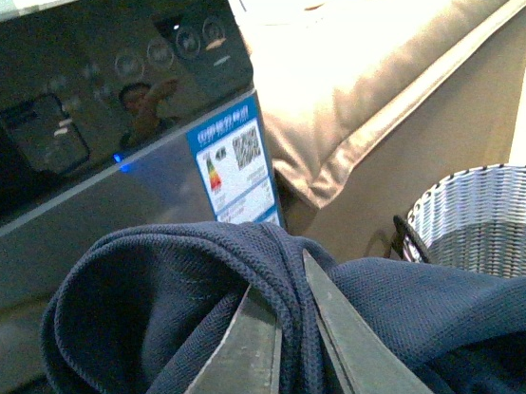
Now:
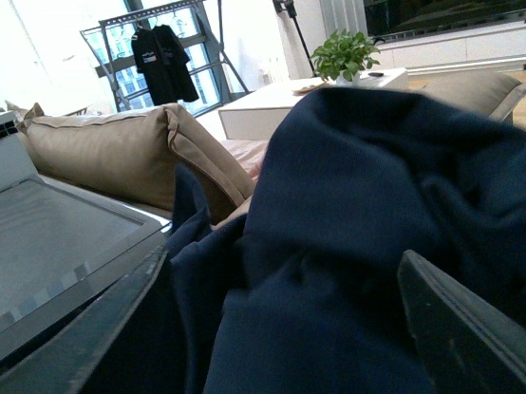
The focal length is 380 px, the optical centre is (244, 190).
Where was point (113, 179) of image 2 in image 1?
hidden
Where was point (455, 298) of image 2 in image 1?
on the gripper
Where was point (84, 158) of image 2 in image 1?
hidden
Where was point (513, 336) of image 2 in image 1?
on the gripper
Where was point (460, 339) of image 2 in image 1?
on the gripper
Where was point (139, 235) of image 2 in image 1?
out of view
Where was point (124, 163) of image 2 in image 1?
hidden
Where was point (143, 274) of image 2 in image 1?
on the gripper
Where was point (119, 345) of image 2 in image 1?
on the gripper
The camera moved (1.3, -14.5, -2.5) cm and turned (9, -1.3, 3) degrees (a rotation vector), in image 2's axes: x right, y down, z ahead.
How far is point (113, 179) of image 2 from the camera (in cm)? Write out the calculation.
Match in image 1: hidden, so can't triangulate
Depth by eye ≈ 78.5 cm
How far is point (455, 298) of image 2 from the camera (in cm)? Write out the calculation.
Match in image 1: it moves with the camera, so can't triangulate
Depth by eye ≈ 7.8 cm
